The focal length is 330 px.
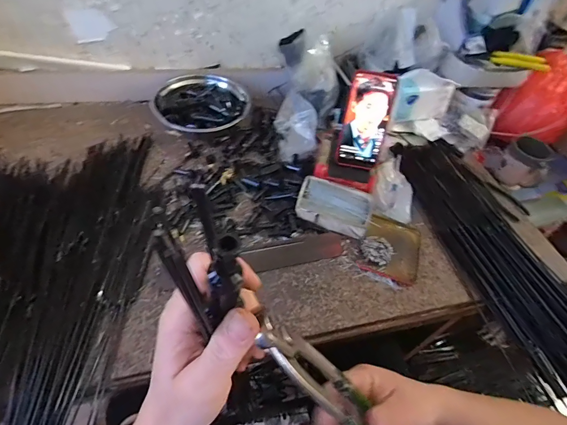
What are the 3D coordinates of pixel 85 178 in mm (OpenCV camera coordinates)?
(-355, -61, 591)

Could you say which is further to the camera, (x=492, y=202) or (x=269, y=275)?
(x=492, y=202)

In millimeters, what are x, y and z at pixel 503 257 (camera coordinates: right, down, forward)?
(373, 77, 563)

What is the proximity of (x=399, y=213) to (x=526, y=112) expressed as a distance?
1.687ft

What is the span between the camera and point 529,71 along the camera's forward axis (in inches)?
30.71

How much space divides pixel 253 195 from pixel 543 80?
752 millimetres

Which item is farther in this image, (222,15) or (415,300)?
(222,15)

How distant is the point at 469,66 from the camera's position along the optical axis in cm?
77.9

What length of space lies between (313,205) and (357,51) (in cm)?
49.4

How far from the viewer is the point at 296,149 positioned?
0.710m

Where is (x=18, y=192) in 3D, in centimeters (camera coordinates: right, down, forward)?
(-43.7, -3.4, 54.6)

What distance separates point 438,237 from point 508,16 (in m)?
0.615

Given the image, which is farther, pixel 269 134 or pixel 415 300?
pixel 269 134

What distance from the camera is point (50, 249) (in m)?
0.493

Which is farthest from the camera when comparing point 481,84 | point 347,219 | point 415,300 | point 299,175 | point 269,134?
point 481,84

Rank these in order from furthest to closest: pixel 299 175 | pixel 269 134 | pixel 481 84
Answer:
pixel 481 84, pixel 269 134, pixel 299 175

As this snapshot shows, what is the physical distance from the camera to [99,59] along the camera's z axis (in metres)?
0.735

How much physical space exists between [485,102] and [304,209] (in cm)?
58.6

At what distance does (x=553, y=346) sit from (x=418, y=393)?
341 mm

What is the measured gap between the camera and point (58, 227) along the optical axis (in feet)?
1.697

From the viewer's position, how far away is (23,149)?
622mm

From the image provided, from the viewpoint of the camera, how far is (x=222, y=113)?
0.680 m

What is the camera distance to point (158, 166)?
2.129 ft
